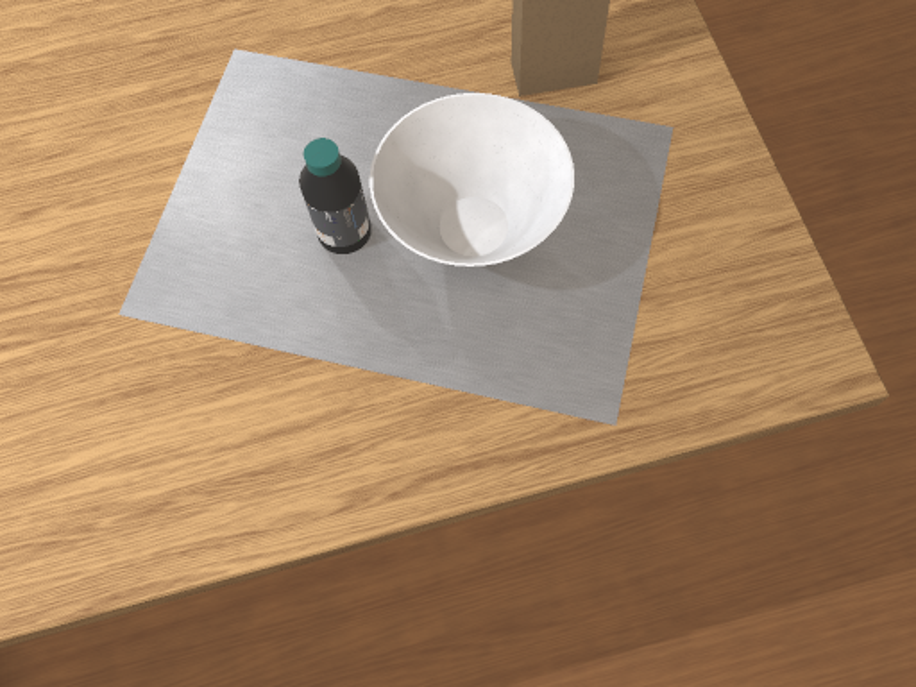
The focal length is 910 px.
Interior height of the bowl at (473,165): 9 cm
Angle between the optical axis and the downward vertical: 23 degrees
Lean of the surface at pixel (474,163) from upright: 34 degrees
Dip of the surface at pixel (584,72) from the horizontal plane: 90 degrees
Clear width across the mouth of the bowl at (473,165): 17 cm
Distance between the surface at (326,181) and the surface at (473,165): 16 cm
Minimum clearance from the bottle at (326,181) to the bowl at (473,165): 1 cm
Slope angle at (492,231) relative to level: 0 degrees
